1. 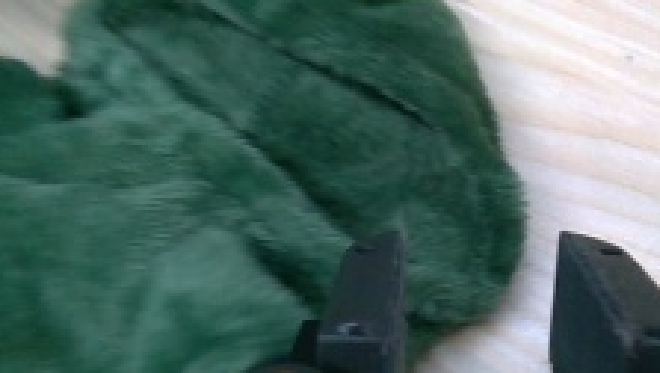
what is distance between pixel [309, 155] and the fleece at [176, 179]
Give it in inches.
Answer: 1.2 inches.
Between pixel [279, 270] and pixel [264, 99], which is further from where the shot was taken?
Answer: Pixel [264, 99].
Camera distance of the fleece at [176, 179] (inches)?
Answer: 5.6 inches.
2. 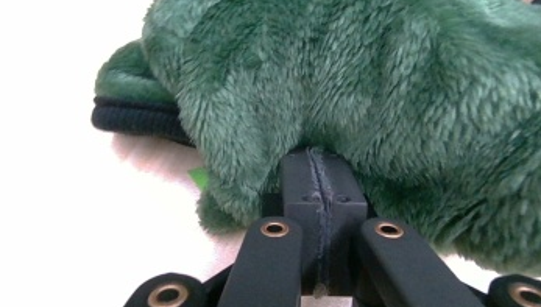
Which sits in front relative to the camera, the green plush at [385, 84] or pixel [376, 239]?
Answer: Pixel [376, 239].
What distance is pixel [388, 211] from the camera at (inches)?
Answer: 3.6 inches.
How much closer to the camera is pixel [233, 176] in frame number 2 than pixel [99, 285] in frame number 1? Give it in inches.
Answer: 0.9 inches.
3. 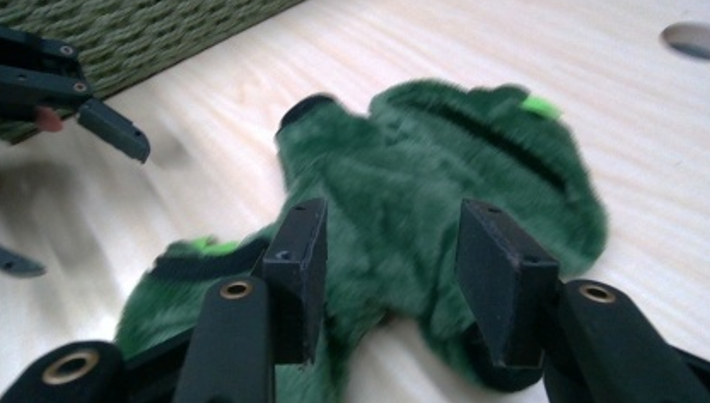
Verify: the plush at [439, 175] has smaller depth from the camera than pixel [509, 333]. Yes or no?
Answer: No.
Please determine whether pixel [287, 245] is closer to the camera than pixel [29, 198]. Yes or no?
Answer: Yes.
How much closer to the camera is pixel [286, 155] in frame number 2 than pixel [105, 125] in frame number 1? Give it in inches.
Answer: 2.3 inches.
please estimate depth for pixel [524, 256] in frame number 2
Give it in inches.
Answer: 2.9 inches.
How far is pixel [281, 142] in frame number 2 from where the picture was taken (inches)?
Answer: 3.9 inches.
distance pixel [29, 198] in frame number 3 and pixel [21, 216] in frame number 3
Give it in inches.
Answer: 0.5 inches.
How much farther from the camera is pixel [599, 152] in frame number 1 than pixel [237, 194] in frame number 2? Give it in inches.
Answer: 2.9 inches.
